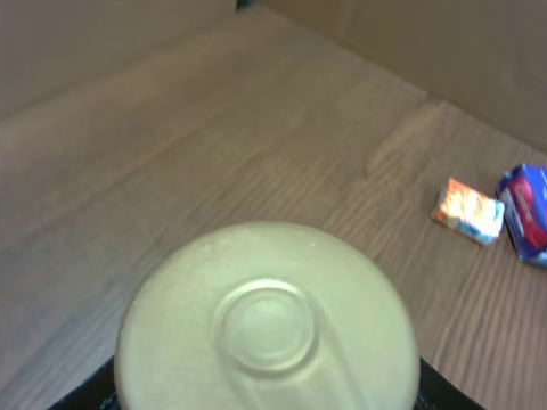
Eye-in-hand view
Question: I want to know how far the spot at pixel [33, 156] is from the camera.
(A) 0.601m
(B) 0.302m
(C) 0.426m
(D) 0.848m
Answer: (C) 0.426m

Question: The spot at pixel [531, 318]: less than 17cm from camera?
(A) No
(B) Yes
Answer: (A) No

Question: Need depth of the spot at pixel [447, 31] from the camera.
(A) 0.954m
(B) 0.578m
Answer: (B) 0.578m

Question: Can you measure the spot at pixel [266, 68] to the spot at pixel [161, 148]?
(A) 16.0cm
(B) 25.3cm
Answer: (B) 25.3cm

